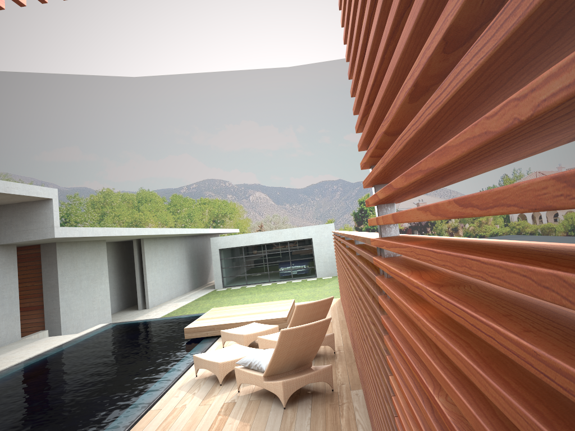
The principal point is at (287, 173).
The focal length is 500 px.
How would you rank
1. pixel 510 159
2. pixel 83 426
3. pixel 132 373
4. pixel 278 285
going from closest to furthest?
pixel 510 159 < pixel 83 426 < pixel 132 373 < pixel 278 285

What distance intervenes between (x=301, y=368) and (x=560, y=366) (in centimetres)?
572

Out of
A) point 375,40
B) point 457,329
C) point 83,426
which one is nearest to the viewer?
point 457,329

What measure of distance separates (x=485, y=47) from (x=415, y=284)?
762mm

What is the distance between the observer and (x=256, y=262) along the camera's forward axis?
26.9 meters

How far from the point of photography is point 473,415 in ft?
2.63

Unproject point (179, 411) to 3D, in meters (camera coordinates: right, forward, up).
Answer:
(-1.19, 5.49, -2.63)

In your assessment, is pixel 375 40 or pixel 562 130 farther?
pixel 375 40

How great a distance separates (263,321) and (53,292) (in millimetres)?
7842

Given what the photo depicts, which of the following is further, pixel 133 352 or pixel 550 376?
pixel 133 352

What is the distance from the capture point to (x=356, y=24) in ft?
5.69

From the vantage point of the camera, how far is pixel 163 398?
6065 mm

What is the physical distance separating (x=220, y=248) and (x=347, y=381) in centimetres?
2166

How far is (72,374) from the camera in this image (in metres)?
7.91

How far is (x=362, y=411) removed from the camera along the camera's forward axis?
15.9ft

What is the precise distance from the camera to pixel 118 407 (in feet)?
19.5

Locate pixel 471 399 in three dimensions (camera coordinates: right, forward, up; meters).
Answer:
(0.32, 0.86, -0.39)

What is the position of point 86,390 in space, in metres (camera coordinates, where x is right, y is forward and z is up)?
(-2.77, 6.84, -2.99)

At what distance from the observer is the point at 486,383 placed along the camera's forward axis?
0.70 meters

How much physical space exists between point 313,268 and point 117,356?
18.4 m

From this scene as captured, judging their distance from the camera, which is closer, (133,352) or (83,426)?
(83,426)

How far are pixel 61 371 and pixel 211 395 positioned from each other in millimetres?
3664

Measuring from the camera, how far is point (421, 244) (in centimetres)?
115
